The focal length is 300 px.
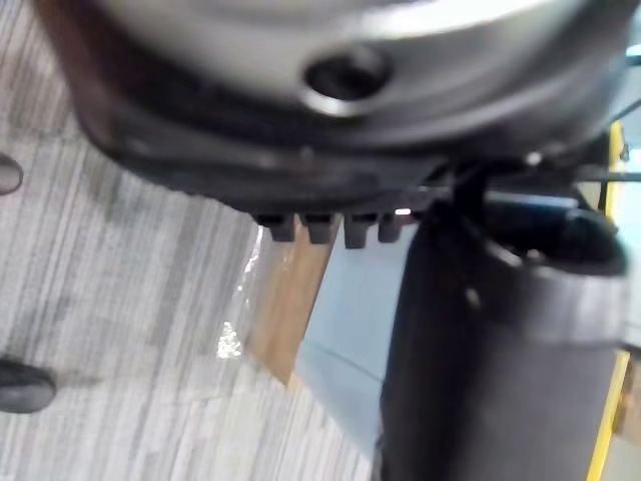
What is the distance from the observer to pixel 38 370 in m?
0.559

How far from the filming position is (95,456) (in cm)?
66.9

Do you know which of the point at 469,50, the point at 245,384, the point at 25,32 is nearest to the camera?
the point at 469,50

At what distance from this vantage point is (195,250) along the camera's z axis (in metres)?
0.698

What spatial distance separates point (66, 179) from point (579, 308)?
0.713m

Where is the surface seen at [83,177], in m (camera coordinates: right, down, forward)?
(-0.451, -0.143, 0.537)

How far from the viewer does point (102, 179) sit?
0.554 m

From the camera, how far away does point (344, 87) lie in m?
0.045

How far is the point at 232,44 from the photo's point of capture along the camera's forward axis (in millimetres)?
40

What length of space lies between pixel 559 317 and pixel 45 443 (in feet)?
3.000

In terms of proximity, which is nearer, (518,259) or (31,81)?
(518,259)

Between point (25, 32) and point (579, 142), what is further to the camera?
point (25, 32)

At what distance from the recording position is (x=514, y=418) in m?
0.050

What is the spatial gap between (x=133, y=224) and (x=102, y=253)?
0.077m

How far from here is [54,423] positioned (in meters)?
0.600

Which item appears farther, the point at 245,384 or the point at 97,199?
the point at 245,384

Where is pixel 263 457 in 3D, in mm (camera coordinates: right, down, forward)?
(-253, 719, 1078)

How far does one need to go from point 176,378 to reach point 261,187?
2.800 ft

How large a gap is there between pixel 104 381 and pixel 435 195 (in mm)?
826

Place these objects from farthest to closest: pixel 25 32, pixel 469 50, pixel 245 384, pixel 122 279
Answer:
1. pixel 245 384
2. pixel 122 279
3. pixel 25 32
4. pixel 469 50

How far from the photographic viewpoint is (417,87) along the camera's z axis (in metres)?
0.041

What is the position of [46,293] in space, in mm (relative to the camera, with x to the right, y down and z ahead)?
(-528, 65, 544)

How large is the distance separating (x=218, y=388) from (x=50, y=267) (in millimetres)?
509
